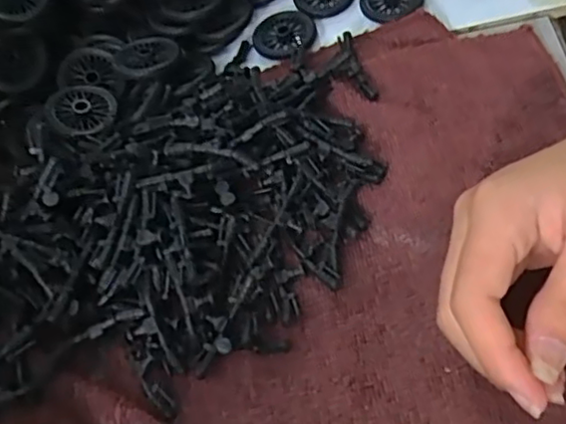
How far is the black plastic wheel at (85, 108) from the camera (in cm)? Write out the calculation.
Edge pixels: (44, 111), (117, 111)
True size ≈ 4.1 cm
Size in the image = 117 - 44 = 73 px
Focal length ≈ 640 px
Depth = focal length * true size / size in the image = 640 * 4.1 / 73 = 35.9 cm
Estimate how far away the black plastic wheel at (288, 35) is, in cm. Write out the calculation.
Edge pixels: (252, 34), (317, 34)
True size ≈ 4.0 cm
Size in the image = 317 - 252 = 65 px
Depth = focal length * true size / size in the image = 640 * 4.0 / 65 = 39.4 cm
